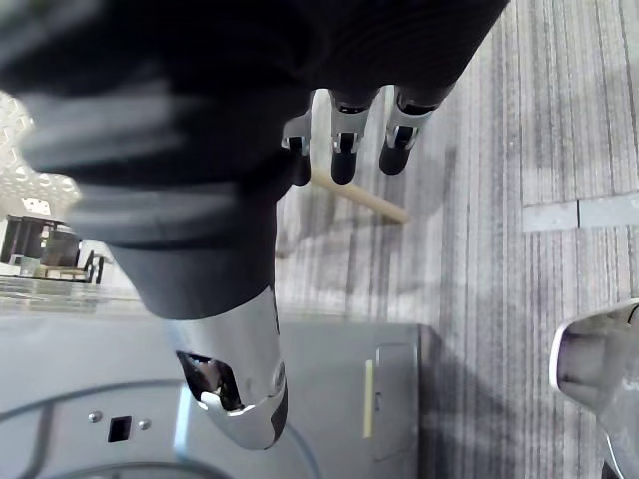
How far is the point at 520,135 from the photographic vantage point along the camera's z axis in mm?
447

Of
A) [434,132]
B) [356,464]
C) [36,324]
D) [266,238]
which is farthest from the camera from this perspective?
[434,132]

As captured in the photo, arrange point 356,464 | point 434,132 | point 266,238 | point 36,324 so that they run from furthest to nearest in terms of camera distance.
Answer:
point 434,132 → point 356,464 → point 36,324 → point 266,238

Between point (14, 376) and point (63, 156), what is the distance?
0.775ft

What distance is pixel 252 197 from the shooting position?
0.173ft

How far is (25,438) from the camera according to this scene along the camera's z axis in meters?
0.20

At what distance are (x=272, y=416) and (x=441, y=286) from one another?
1.548 feet

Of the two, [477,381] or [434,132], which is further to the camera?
[434,132]

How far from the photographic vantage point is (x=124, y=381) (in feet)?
0.76

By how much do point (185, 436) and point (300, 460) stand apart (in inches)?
5.38

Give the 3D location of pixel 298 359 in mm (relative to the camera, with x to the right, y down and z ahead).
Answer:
(-15, 125, 344)

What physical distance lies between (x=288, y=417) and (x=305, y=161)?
285 mm

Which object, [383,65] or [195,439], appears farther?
[195,439]

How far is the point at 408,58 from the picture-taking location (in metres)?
0.06

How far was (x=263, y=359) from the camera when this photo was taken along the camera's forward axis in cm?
6.6

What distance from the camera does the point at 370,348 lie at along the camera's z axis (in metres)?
0.43

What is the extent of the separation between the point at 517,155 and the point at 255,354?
0.52 meters

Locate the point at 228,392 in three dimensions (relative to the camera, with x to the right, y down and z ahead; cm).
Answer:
(-1.8, 3.1, 6.6)

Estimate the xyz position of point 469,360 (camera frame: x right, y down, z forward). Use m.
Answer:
(0.228, 0.160, 0.436)

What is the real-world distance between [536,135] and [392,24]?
50.2cm

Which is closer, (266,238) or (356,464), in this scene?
(266,238)

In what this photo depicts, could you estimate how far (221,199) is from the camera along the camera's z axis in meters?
0.05

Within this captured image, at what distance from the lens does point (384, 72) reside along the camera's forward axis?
0.216 feet
